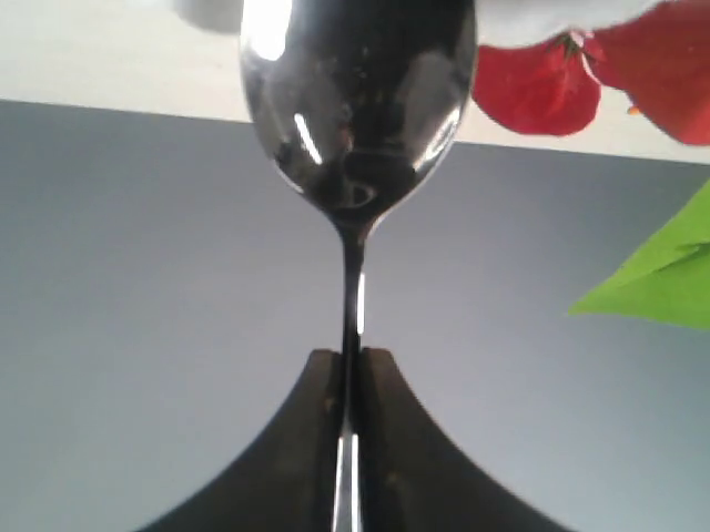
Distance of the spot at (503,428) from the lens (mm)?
713 mm or so.
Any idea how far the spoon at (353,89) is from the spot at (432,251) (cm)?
64 cm
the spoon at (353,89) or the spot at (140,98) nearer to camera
The spoon at (353,89) is closest.
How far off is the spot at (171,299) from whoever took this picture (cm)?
Approximately 67 cm.
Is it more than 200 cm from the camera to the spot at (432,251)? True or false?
False.
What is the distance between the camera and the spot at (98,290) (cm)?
Approximately 66 cm.
